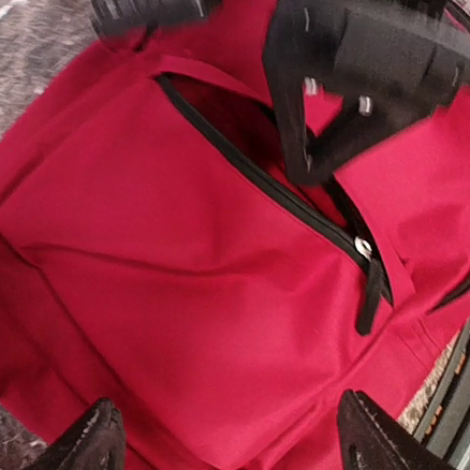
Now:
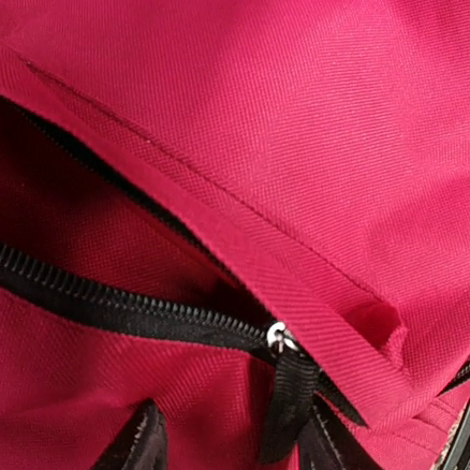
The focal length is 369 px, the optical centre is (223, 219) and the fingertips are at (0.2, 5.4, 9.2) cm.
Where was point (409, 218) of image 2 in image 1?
[421, 222]
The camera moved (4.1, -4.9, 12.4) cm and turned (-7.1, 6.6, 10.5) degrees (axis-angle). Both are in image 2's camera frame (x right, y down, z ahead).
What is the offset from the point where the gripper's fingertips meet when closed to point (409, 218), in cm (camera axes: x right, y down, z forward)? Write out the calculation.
In image 1: (421, 222)
Lens distortion: large, but it mostly cancels out here
Without the rotation = (421, 222) rotated by (7.1, -6.6, -10.5) degrees = (365, 146)
Parallax in y = 146 - 218 = -72 px
Pixels from centre = 146 - 219 = -73 px
Depth = (focal length · move down - pixels from centre · move ahead) / parallax = (369 · (-4.9) - (-73) · 12.4) / (-72) = (-1808.1 - (-905.2)) / (-72) = -902.9 / (-72) = 12.5 cm
Right of the camera ≈ 6.9 cm
Down from the camera ≈ 0.0 cm
From the fingertips = (right, down, depth) - fingertips = (6.9, 0.0, 12.5) - (0.2, 5.4, 9.2) = (6.7, -5.4, 3.3) cm
Would closing now pinch that exact spot? no
